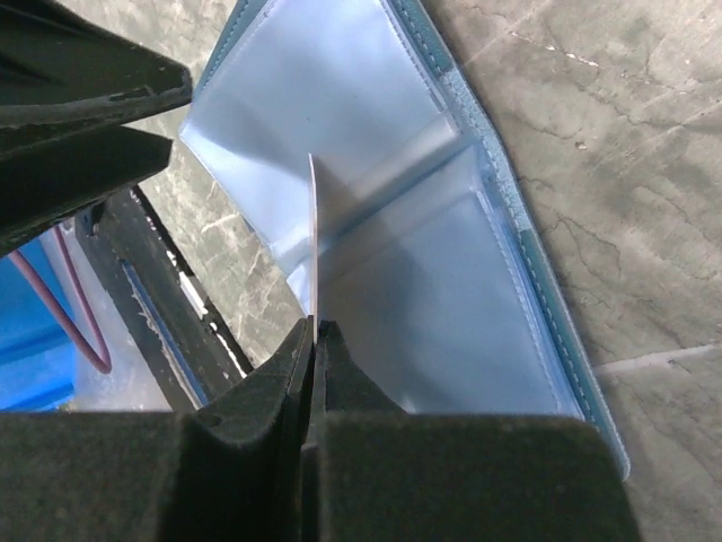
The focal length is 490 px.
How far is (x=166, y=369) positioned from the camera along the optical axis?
0.322 meters

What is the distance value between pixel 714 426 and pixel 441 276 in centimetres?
6.8

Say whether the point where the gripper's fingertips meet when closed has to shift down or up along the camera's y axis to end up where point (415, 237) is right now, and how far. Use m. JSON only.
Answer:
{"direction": "up", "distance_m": 0.027}

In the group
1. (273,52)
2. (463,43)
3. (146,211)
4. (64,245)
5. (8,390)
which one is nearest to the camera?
(463,43)

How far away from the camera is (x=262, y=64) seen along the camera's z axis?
14.9cm

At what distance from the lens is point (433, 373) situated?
150 millimetres

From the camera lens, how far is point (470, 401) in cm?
14.2

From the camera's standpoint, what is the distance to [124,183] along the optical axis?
0.483ft

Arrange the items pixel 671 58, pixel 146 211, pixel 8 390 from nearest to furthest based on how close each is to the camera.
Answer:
pixel 671 58 → pixel 146 211 → pixel 8 390

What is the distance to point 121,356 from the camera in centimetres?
40.2

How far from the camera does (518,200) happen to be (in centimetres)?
11.7

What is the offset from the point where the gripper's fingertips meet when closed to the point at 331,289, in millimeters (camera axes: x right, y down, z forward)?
(3, -12, 20)

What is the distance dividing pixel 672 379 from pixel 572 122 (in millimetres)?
58

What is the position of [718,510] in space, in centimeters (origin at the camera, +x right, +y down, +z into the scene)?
(7.5, 5.1, 10.6)

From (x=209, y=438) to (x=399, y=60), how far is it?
4.43 inches

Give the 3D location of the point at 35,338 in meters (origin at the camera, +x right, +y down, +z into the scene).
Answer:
(-0.328, 0.067, 0.473)

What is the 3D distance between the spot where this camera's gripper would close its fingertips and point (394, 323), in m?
0.025

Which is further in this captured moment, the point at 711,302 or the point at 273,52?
the point at 273,52

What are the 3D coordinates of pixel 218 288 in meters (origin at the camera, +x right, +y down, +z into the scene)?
(-0.073, 0.009, 0.247)

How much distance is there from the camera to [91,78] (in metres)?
0.119

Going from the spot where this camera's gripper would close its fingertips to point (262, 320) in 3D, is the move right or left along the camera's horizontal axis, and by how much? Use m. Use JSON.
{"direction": "left", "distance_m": 0.032}

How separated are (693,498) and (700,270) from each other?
0.168 ft

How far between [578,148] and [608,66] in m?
0.017

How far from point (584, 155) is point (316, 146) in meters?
0.078

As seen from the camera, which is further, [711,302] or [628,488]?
[628,488]

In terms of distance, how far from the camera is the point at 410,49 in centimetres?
12.3

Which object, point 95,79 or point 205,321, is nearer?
point 95,79
